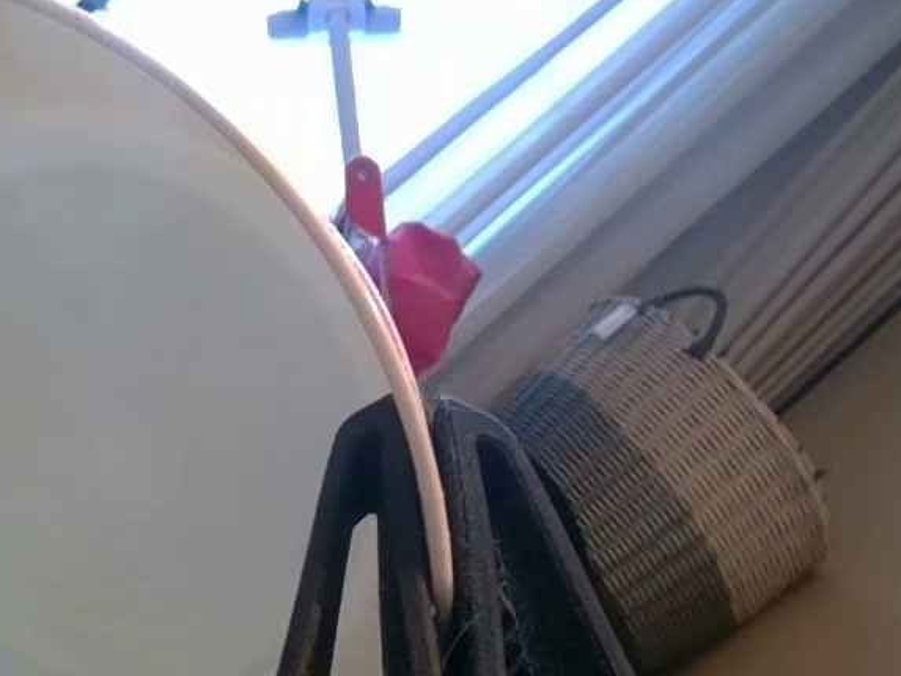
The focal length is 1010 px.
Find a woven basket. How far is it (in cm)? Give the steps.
Pixel: (678, 472)
Endpoints: (590, 315), (749, 615)
Apparent size = sqrt((749 - 590)^2 + (615 - 315)^2) = 340 px
Physical size: about 43.8 cm
Depth = focal length * physical size / apparent size = 1010 * 43.8 / 340 = 130.1 cm
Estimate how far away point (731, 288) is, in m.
1.578
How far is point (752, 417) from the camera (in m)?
1.224
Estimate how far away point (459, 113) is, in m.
1.602
